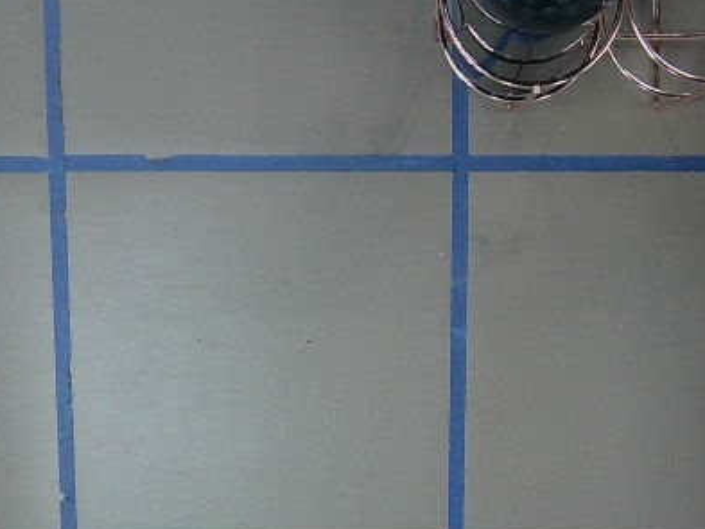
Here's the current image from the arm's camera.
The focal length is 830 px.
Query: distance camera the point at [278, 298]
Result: Its depth is about 0.524 meters.
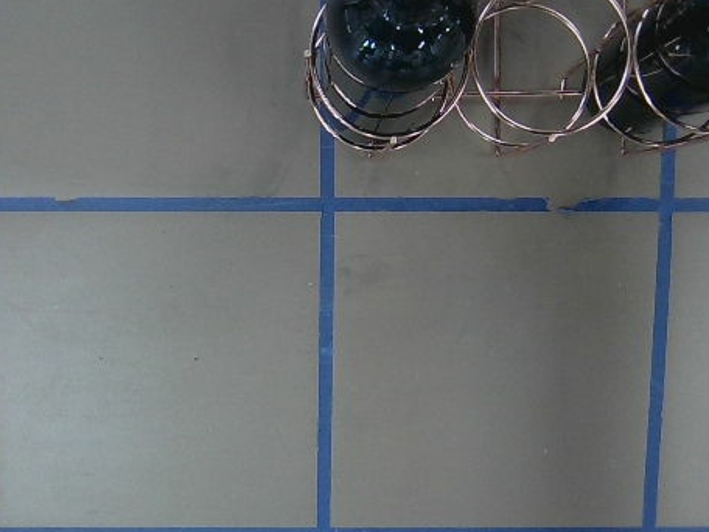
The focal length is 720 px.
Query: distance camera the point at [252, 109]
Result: Its depth is about 0.505 meters.
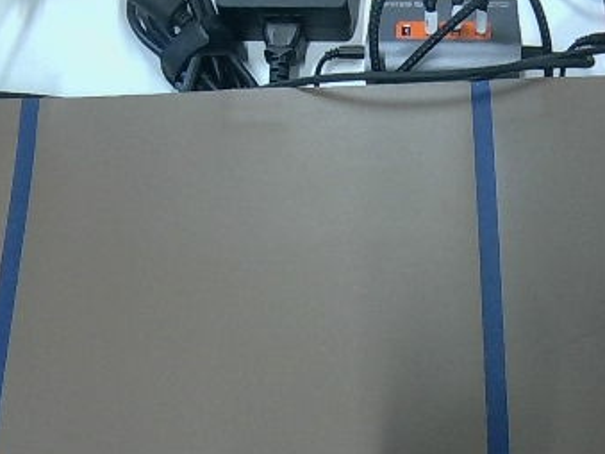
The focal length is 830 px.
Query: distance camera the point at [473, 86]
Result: Its depth is about 0.433 meters.
